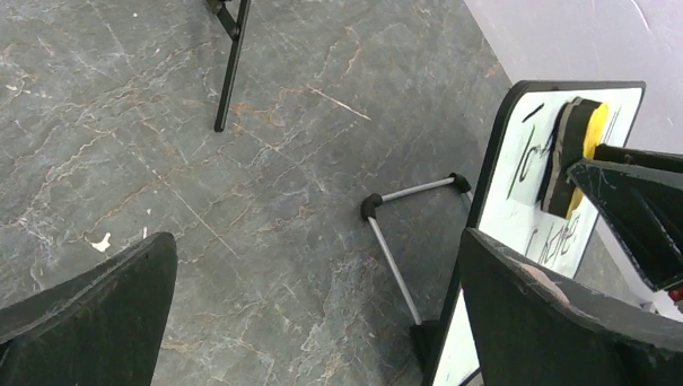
Give me the range from the camera to the spot at pixel <432, 158>. (Unit: inches) 18.5
In this picture, how far from the camera is the spot at pixel <515, 237>? (Unit: inches) 13.3
Measured from the camera, is the spot at pixel <185, 53> farther than the spot at pixel <195, 371>? Yes.
How far away from the viewer does the spot at pixel <360, 341> sit? (Unit: inches) 12.8
The spot at pixel <115, 358>: less than 2 inches from camera? No.
Distance from the spot at pixel <515, 237> to the spot at pixel <418, 46>? (Unit: inches) 11.1
